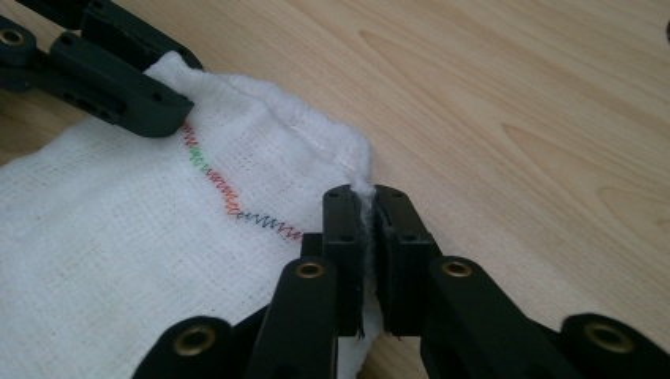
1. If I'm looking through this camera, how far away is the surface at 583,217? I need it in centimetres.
about 11.6 cm
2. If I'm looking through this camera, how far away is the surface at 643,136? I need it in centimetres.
about 12.9 cm
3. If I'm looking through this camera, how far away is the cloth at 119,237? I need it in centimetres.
about 9.5 cm
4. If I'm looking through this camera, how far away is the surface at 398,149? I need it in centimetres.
about 13.0 cm
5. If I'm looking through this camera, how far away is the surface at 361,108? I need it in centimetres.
about 13.9 cm
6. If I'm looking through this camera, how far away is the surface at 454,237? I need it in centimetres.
about 11.5 cm
